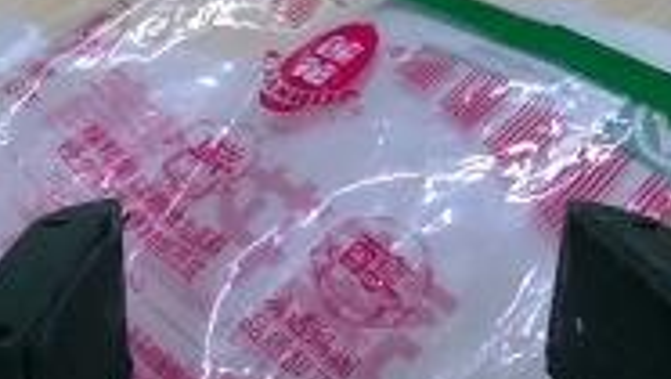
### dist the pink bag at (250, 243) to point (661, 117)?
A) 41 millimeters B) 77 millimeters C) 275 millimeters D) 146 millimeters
B

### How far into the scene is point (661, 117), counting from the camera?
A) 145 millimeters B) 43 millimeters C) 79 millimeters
A

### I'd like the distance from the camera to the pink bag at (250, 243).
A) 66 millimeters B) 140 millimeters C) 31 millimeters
B

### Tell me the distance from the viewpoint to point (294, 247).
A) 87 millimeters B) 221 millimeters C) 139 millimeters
C

